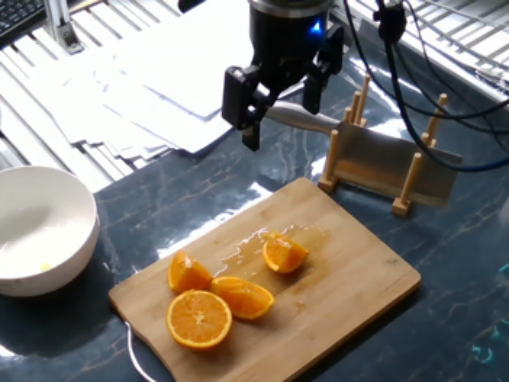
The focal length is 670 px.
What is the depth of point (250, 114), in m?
0.686
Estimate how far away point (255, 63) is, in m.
0.658
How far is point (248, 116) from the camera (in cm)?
68.7
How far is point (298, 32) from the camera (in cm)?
61.8
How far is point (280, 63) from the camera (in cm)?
66.2
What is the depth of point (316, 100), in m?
0.749
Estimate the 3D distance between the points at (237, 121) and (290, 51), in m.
0.087
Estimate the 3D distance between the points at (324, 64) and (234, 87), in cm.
13.4
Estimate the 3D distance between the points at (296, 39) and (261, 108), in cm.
8.5
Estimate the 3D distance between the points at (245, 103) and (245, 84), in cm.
2.2
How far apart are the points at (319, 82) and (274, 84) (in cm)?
7.6
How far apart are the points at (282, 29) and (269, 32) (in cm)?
1.4
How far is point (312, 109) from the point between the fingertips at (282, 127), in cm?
4.3
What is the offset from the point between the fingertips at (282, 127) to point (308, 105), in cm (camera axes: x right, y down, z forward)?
3.0, -2.8, 1.5
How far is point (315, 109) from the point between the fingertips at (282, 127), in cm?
4.4
